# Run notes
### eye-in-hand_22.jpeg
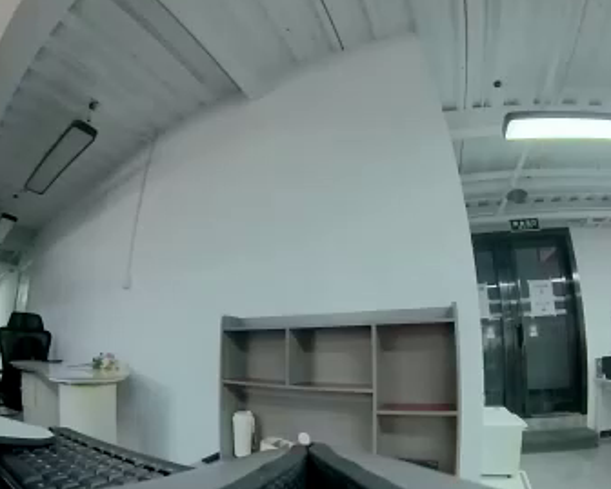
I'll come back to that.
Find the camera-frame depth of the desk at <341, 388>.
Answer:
782 millimeters
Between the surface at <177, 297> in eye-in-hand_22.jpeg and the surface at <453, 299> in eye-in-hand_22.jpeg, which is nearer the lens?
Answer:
The surface at <453, 299> in eye-in-hand_22.jpeg
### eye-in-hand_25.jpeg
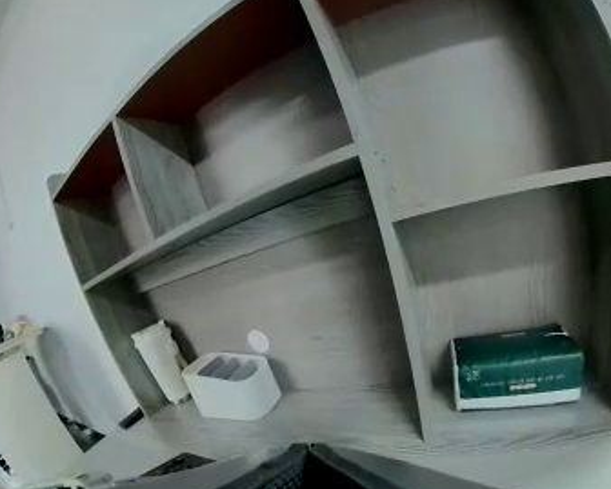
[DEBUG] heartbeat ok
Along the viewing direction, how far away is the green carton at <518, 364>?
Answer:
249 millimeters
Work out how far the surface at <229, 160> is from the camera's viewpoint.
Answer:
446 millimeters
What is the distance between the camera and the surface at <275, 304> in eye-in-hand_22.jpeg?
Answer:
1128 millimeters
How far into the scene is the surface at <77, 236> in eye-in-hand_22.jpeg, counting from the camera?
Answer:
2359 millimeters
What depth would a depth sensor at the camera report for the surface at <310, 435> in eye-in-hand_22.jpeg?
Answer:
863 millimeters
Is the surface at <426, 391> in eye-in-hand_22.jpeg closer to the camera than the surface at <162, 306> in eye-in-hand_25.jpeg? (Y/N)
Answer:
N
